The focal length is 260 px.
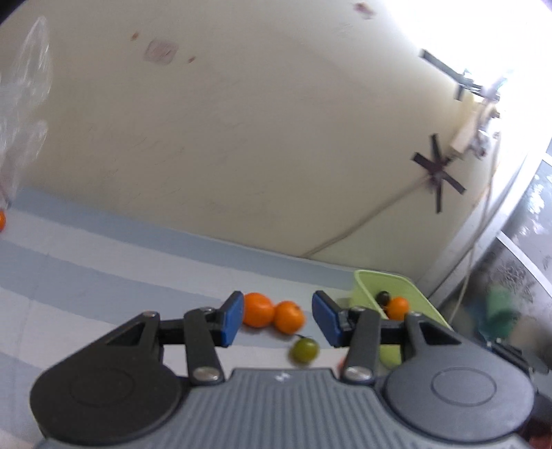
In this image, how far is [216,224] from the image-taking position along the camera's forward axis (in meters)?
0.361

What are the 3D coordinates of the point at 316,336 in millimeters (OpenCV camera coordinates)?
(41, 116, 287)

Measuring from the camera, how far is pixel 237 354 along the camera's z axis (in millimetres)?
217

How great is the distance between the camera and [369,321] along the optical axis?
0.091m

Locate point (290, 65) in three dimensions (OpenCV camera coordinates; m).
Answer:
(0.010, -0.204, 0.254)

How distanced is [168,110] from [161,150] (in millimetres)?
50

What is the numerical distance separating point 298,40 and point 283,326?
0.325m

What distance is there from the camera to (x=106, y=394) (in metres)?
0.043

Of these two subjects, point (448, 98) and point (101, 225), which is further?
point (448, 98)

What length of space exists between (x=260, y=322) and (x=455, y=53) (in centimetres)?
51.4

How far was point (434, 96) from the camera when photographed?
12.70 inches

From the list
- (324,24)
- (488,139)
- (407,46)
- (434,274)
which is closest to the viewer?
(324,24)

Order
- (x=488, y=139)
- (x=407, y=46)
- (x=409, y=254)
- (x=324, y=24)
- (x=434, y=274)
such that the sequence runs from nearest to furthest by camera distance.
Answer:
(x=324, y=24) → (x=407, y=46) → (x=488, y=139) → (x=409, y=254) → (x=434, y=274)

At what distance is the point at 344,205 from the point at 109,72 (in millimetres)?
389

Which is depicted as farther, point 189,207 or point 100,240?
point 189,207

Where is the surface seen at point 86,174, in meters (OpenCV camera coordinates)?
(-0.250, -0.081, 0.250)

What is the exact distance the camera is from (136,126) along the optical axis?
0.244 m

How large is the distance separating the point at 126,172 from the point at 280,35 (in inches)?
9.76

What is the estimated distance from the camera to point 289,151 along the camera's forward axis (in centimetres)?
32.6

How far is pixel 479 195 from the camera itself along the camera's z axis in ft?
1.724

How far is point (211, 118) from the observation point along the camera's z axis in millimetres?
269

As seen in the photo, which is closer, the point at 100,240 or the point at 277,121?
the point at 100,240

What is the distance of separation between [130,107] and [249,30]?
0.161 m
